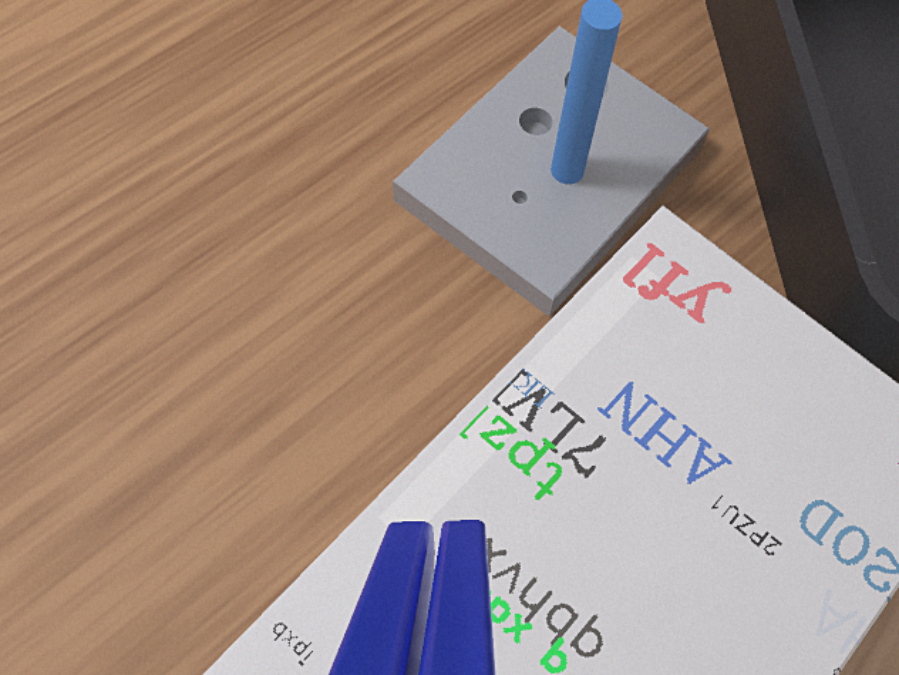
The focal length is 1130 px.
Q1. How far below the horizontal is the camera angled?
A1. 64 degrees

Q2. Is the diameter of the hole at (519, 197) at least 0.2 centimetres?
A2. Yes

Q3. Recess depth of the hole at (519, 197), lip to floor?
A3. 0.3 centimetres

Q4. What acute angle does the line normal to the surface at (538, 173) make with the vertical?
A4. 0 degrees

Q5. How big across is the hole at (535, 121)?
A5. 0.9 centimetres

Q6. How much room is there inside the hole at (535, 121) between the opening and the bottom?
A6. 0.6 centimetres

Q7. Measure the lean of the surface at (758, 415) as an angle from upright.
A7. 90 degrees

